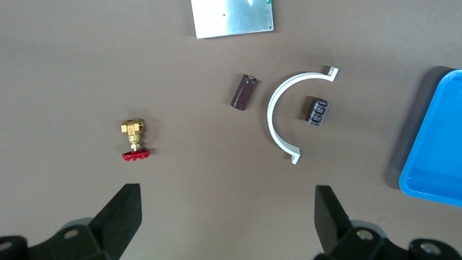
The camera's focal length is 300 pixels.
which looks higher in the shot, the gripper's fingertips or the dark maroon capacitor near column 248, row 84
The dark maroon capacitor near column 248, row 84.

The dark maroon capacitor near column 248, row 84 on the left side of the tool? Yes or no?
No.

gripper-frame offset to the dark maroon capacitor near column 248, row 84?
1.3 cm to the right, 3.9 cm up, 37.3 cm forward.

